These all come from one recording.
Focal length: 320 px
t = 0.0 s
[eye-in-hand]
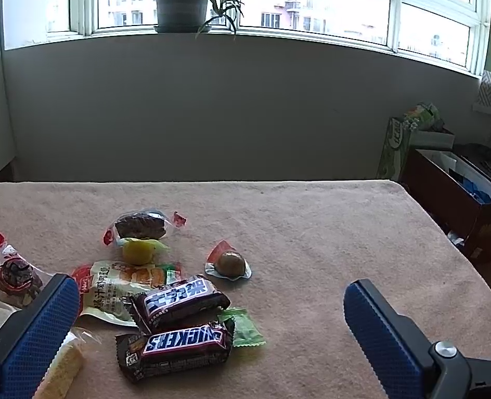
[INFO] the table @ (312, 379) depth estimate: 0.188m
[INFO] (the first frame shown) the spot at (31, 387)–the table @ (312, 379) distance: 0.177m
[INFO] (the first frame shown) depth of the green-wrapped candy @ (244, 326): 0.221m
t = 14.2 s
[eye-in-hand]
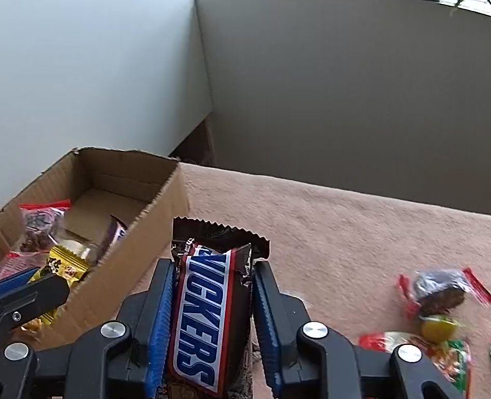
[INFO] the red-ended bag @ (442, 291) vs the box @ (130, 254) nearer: the red-ended bag
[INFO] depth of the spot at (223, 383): 0.083m
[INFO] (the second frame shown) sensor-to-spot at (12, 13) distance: 0.270m
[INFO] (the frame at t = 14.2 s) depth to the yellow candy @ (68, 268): 0.201m
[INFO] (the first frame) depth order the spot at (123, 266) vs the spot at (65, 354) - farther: the spot at (123, 266)
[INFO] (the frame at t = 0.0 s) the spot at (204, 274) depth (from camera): 0.276m
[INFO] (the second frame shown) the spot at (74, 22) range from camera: 0.372m
